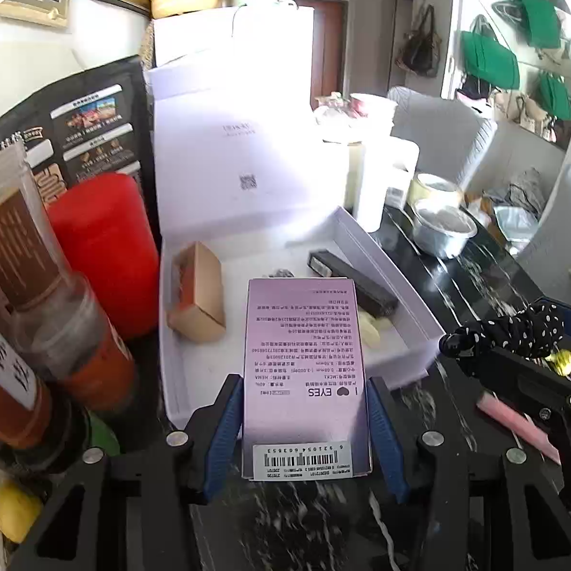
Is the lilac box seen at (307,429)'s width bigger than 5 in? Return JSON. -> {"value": false}
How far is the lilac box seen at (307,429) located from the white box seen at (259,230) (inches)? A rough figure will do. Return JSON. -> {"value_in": 11}
